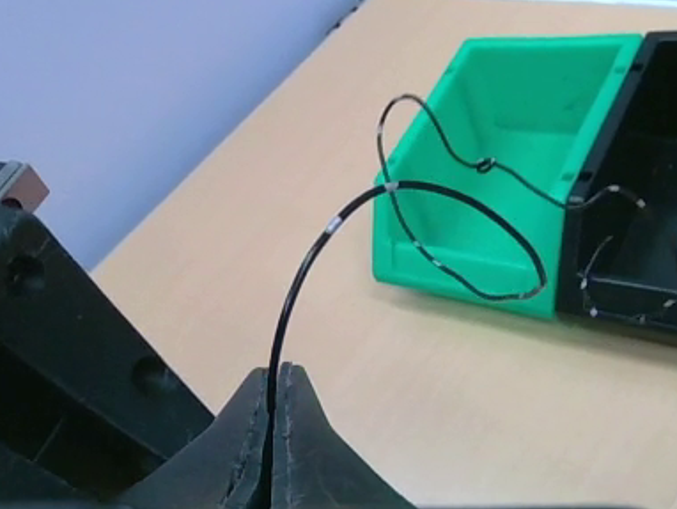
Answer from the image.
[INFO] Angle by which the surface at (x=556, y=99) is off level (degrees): 87
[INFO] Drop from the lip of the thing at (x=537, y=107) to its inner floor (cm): 7.5
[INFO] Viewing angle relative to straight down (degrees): 48
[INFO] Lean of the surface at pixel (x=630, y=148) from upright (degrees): 1
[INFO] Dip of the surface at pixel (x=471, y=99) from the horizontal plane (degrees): 86
